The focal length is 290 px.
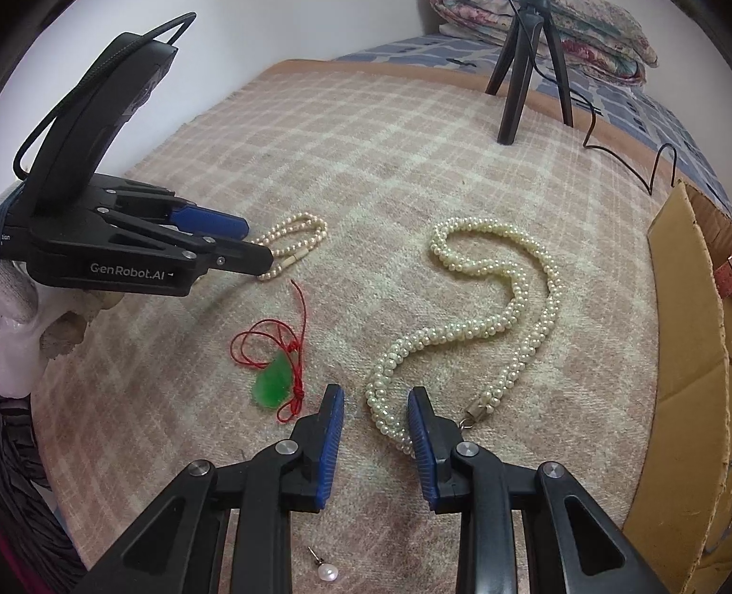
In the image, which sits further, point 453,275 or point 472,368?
point 453,275

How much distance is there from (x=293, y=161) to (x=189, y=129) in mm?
295

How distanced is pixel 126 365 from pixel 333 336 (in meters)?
0.159

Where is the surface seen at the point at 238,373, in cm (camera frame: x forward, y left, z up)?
(13.9, 6.7, -3.9)

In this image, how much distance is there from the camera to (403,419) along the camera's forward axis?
115mm

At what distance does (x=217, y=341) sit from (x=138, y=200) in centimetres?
10.5

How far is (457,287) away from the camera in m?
0.148

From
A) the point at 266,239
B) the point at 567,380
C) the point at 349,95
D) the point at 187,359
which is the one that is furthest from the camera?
the point at 349,95

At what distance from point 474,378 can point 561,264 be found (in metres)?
0.093

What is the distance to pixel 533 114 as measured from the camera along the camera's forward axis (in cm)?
25.4

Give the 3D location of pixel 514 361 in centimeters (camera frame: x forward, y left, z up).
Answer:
(12.0, -6.8, -2.9)

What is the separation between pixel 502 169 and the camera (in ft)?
0.647

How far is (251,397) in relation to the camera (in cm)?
13.1

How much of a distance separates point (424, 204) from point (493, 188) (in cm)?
5.6

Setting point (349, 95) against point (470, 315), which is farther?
point (349, 95)

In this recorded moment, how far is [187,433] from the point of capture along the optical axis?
4.90 inches

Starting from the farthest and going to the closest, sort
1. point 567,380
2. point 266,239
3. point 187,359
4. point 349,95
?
point 349,95 > point 266,239 > point 187,359 > point 567,380

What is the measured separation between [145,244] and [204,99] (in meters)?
0.496

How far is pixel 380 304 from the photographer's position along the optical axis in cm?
14.8

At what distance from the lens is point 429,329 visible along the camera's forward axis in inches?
5.25

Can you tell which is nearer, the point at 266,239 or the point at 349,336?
the point at 349,336

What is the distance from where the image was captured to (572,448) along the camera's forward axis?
0.315 ft

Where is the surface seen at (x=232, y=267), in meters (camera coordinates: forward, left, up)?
(0.149, 0.074, 0.017)
